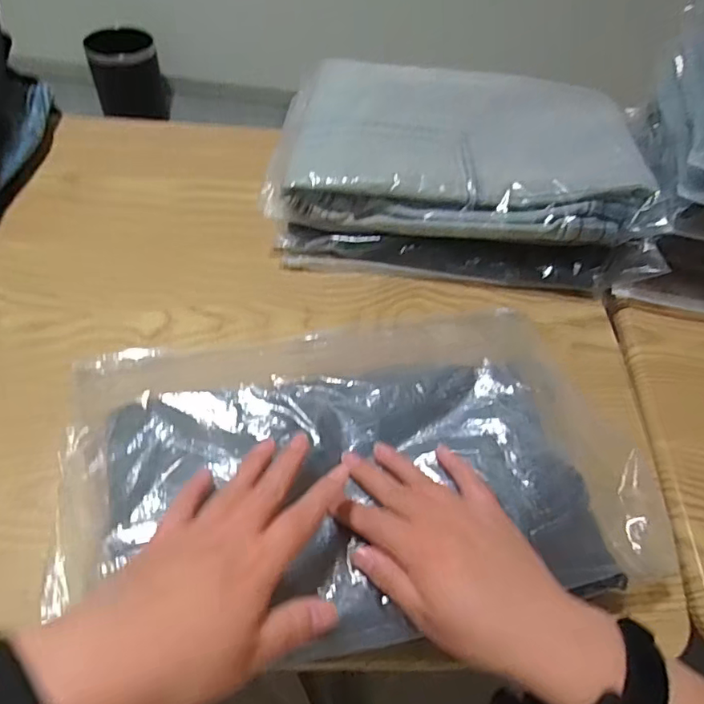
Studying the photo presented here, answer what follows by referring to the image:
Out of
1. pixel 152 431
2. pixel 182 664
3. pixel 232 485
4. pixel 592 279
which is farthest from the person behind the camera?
pixel 592 279

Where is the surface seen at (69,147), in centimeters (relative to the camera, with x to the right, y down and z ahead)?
(-32.6, -23.6, 62.4)

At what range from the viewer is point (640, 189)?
1.645 feet

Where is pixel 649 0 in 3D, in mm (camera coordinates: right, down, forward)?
(451, -532, 819)

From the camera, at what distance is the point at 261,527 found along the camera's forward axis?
0.283m

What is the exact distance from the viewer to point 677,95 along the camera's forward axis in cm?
55.1

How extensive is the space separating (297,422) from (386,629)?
140 mm

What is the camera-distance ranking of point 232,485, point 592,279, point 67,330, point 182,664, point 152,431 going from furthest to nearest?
point 592,279 → point 67,330 → point 152,431 → point 232,485 → point 182,664

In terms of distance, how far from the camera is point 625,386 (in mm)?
484

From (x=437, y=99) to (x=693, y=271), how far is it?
1.033 ft

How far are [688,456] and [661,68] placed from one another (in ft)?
1.411

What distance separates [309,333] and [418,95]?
0.993 ft

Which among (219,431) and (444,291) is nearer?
(219,431)

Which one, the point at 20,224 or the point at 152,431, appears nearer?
the point at 152,431

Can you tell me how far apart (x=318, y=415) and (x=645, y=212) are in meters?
0.356

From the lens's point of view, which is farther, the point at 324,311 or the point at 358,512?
the point at 324,311

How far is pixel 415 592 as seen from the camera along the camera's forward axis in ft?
0.984

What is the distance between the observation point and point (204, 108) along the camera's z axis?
2.007 meters

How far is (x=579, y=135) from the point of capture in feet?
1.775

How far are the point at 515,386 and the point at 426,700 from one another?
1.093 ft

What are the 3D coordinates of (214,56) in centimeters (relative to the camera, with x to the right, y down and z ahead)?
(-47.9, -103.0, 188.5)

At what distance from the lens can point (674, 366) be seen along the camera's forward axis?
49.5cm

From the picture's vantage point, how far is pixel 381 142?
0.530 meters
